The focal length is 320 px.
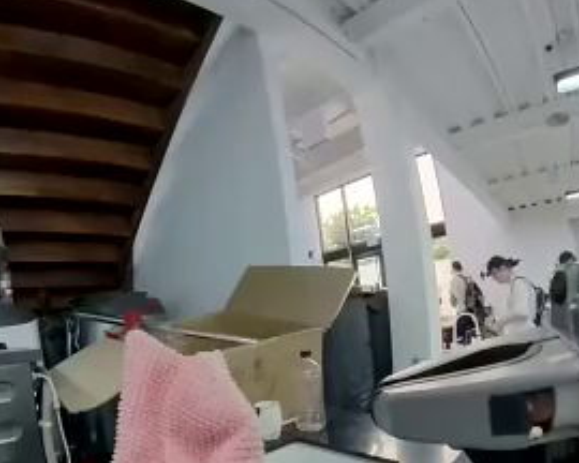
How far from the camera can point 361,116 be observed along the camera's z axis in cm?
224.8

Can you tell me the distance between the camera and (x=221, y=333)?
1.222 metres

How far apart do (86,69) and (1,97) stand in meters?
0.451

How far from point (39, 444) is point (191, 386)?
2.484 ft

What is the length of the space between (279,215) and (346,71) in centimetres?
121.7

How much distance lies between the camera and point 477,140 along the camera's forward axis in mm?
3360

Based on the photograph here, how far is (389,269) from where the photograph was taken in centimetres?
197.6

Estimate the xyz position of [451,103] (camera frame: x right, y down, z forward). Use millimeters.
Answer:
(1479, -1210, 3007)

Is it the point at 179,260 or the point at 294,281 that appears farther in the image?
the point at 179,260

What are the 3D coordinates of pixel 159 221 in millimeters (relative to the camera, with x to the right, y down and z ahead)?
(-889, -97, 2181)

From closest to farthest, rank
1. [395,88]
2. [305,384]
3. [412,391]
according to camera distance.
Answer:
[412,391]
[305,384]
[395,88]

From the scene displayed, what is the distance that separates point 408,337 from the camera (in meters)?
1.817

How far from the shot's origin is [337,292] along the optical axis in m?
1.121

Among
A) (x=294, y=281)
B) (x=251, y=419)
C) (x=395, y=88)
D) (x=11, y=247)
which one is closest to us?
(x=251, y=419)

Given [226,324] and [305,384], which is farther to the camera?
[226,324]

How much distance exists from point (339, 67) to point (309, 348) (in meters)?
1.782

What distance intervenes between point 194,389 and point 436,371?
0.138 meters

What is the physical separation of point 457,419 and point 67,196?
7.231 ft

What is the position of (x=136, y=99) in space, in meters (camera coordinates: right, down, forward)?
(-0.850, -0.817, 1.805)

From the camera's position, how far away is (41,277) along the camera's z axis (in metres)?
1.961

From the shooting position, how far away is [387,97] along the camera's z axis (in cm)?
214.5

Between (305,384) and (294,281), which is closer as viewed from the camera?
(305,384)

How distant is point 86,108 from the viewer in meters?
1.577
